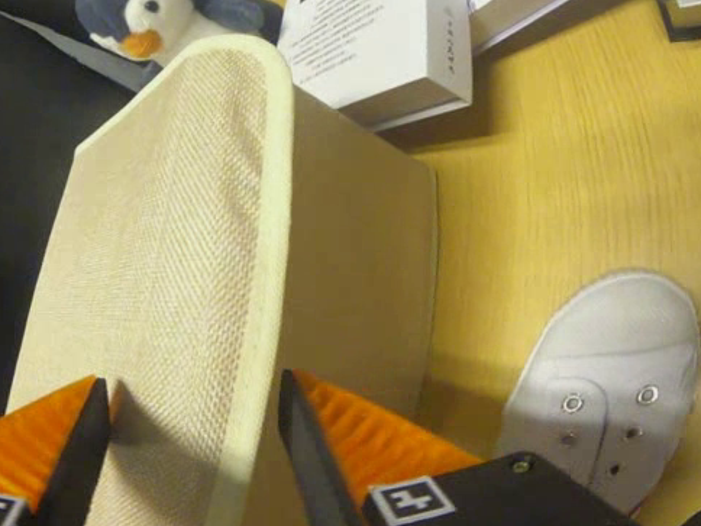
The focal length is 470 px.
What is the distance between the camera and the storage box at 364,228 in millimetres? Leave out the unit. 222
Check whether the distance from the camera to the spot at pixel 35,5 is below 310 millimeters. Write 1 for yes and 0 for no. 0
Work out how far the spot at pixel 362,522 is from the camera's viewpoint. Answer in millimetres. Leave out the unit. 78
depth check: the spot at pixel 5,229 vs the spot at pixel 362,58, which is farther spot at pixel 5,229
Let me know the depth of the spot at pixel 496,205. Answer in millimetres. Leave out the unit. 273
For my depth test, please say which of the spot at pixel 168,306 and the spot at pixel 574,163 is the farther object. spot at pixel 574,163
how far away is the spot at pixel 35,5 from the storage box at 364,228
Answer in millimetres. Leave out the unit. 974
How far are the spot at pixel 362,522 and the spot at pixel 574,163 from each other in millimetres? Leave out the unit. 232
